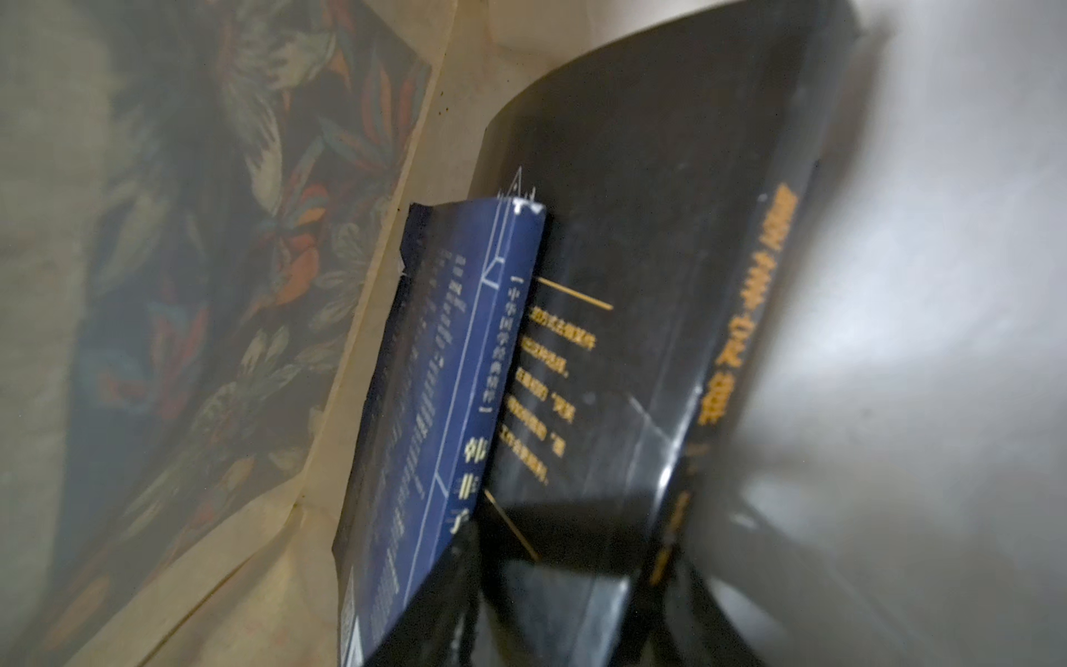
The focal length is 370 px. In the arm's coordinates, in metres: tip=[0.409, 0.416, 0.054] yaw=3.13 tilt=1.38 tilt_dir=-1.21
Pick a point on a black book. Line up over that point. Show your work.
Black book: at (624, 289)
Where the gripper would land: (553, 538)
Offset right in the image ≈ 0.058 m
Offset up in the image ≈ 0.025 m
Image right, in the arm's axes = (cos(yaw), sin(yaw)) = (cos(3.13), sin(3.13)) = (-1.000, 0.012)
Image up, in the arm's axes = (-sin(yaw), cos(yaw)) = (-0.012, -1.000)
Move = offset right × image right + offset up × image up = 0.058 × (-1.000, 0.012) + 0.025 × (-0.012, -1.000) = (-0.058, -0.024) m
Target = tip + move = (0.409, 0.416) + (-0.058, -0.024) = (0.351, 0.392) m
Length of the move = √((-0.058)² + (-0.024)²) = 0.063 m
Lined up before the move (within 0.02 m)? 0.063 ≥ 0.02, so no
